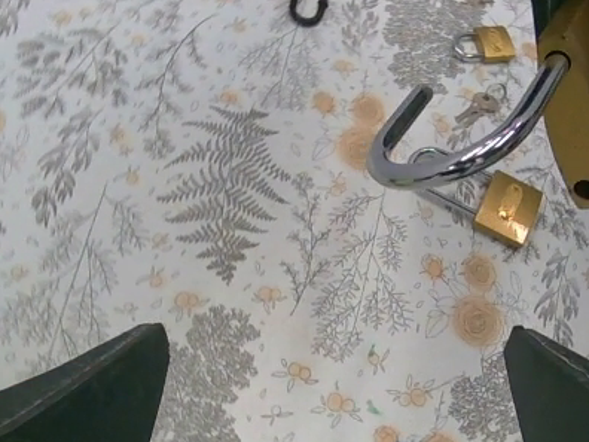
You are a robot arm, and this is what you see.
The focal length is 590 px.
Input: Length of the straight line joining the open steel shackle located at (487, 152) and the spot at (336, 439)? Write numbers in words.
Output: twenty-eight centimetres
Input: Tell me how far into the scene the open steel shackle located at (487, 152) sits, measured from the camera. Write numbers in words.
Output: seventeen centimetres
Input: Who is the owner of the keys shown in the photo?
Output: The photo cannot tell.
Input: What distance separates the spot at (500, 234) from the camera? Write numbers in words.
Output: forty-six centimetres
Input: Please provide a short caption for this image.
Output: Padlocks on a botanical-print cloth
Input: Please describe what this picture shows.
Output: The picture shows brass-coloured padlocks, one with a large shiny shackle, and some keys on a pale cloth printed with ferns and flowers, with two dark gripper fingers at the lower edges.
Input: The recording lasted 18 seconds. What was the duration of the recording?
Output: The recording lasted 18 seconds.
